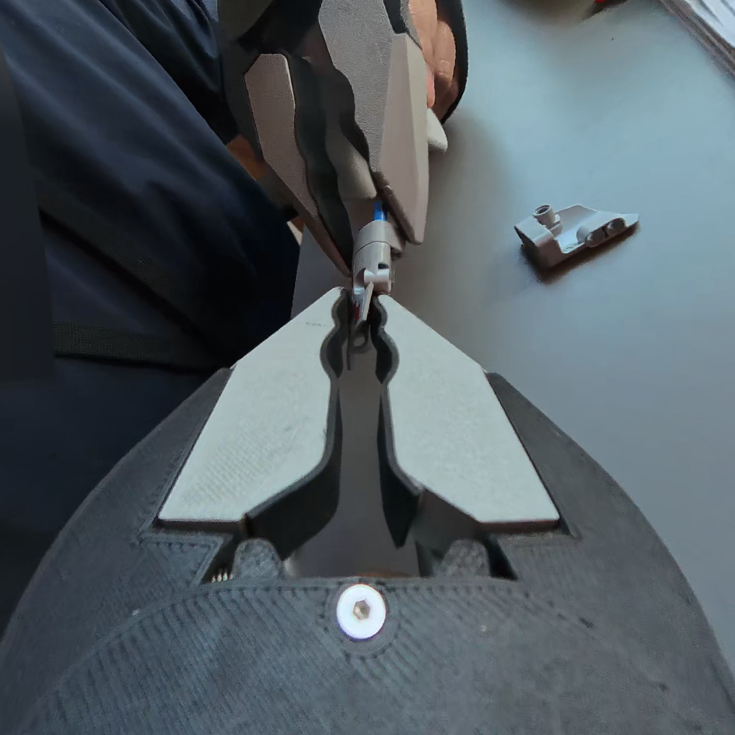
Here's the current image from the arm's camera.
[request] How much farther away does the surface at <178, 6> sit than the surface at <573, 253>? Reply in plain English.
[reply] It's 13.5 cm deeper.
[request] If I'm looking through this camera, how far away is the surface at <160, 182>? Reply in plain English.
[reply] The camera is 24.3 cm from the surface at <160, 182>.
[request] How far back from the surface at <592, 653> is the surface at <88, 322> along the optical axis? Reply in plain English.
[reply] Roughly 16.0 cm farther from the camera.
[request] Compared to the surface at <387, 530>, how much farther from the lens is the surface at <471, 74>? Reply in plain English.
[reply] It's 8.5 cm deeper.
